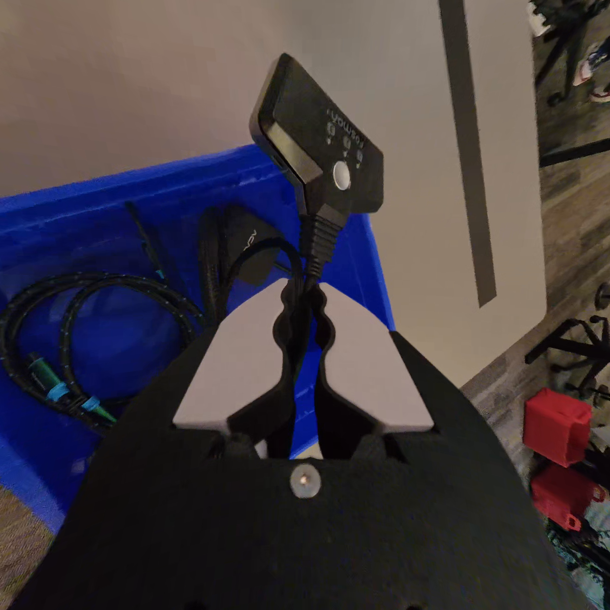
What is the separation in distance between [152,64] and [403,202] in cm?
28.3

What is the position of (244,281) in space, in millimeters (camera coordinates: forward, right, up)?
(250, -59, 23)

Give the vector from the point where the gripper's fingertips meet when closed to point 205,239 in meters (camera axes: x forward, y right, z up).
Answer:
(0.079, -0.087, 0.047)

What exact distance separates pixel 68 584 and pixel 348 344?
0.075 m

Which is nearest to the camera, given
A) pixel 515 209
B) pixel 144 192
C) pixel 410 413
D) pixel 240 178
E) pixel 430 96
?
pixel 410 413

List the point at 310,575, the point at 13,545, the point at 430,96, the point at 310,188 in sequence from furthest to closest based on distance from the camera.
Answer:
the point at 13,545 > the point at 430,96 > the point at 310,188 > the point at 310,575

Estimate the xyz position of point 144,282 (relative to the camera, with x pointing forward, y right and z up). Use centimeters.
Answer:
(16.3, -10.2, 1.4)

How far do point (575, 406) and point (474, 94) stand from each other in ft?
8.178

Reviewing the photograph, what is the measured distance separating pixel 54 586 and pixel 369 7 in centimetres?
43.8

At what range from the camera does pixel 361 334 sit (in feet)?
0.300

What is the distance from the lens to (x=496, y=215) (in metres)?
0.407

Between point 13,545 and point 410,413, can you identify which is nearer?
point 410,413

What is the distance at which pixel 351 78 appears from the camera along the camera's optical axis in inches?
10.78

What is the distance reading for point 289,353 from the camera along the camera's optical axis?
0.437 feet

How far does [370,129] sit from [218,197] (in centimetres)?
20.3

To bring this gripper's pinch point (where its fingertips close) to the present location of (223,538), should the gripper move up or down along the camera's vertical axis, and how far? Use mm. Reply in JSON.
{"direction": "down", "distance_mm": 49}

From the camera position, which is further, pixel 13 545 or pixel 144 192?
pixel 13 545

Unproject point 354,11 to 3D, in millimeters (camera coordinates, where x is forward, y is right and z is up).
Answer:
(264, 51, 302)

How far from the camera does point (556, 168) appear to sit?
1635 mm

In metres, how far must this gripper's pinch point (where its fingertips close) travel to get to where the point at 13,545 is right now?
1.370

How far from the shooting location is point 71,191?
121 mm

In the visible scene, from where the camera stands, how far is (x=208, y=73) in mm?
221

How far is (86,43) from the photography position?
0.613 ft

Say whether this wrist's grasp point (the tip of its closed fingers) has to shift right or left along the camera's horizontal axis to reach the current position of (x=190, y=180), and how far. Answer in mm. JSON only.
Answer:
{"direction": "left", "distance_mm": 70}

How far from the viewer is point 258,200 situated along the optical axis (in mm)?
250

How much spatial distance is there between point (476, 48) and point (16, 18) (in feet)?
1.551

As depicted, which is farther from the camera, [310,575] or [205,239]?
[205,239]
